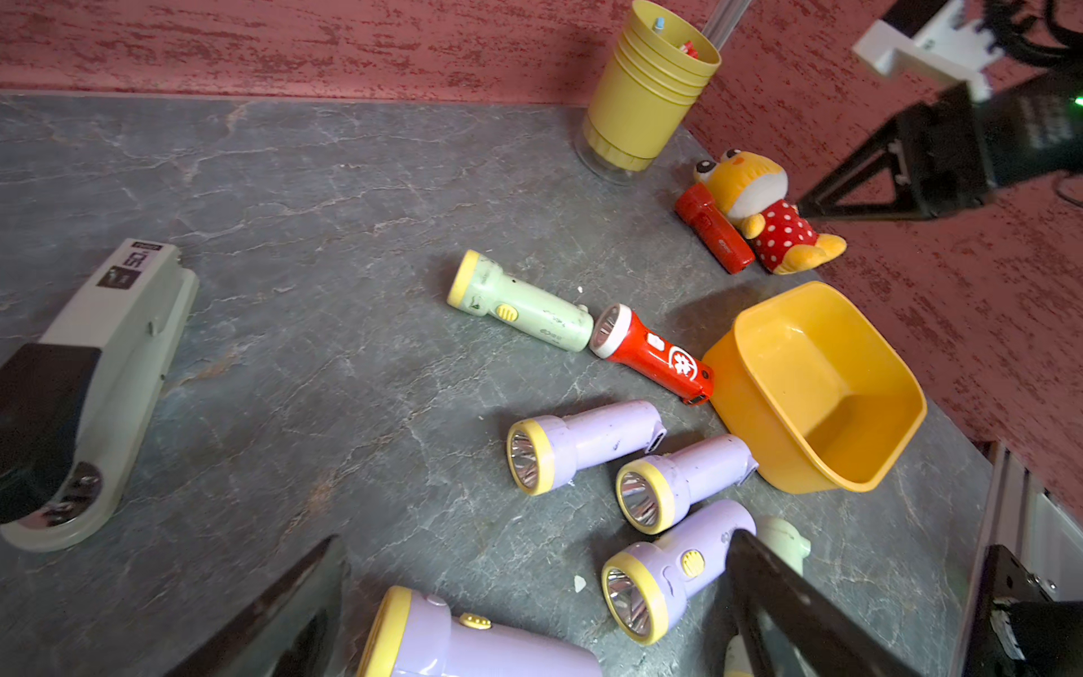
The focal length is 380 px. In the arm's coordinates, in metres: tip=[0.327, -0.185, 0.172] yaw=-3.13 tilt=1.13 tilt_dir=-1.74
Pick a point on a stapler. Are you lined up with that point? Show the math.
Stapler: at (122, 351)
Going straight down, the gripper lands at: (439, 596)
Offset right in the image ≈ -0.177 m
Offset up in the image ≈ 0.090 m
Image right, in the arm's axes = (cos(yaw), sin(yaw)) = (cos(-3.13), sin(-3.13)) = (-1.000, -0.012)
Image up, in the arm's axes = (-sin(yaw), cos(yaw)) = (0.012, -1.000)
Move = offset right * image right + offset up * image up = -0.177 * (-1.000, -0.012) + 0.090 * (0.012, -1.000) = (0.178, -0.088) m
Target = tip + move = (0.327, -0.185) + (0.178, -0.088) = (0.505, -0.273) m
Length of the move = sqrt(0.178^2 + (-0.088)^2) = 0.199 m
Lined up (within 0.02 m)? 0.199 >= 0.02, so no
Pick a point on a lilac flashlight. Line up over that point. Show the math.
Lilac flashlight: at (652, 574)
Going straight down, the gripper lands at: (439, 596)
Offset right in the image ≈ 0.115 m
Offset up in the image ≈ 0.010 m
Image right, in the arm's axes = (cos(yaw), sin(yaw)) = (cos(-3.13), sin(-3.13)) = (-1.000, -0.012)
Image up, in the arm's axes = (-sin(yaw), cos(yaw)) = (0.012, -1.000)
Move = offset right * image right + offset up * image up = 0.115 * (-1.000, -0.012) + 0.010 * (0.012, -1.000) = (-0.115, -0.011) m
Target = tip + move = (0.327, -0.185) + (-0.115, -0.011) = (0.212, -0.196) m
Length of the move = sqrt((-0.115)^2 + (-0.011)^2) = 0.116 m
Lined up to begin with (within 0.02 m)? 0.116 >= 0.02, so no
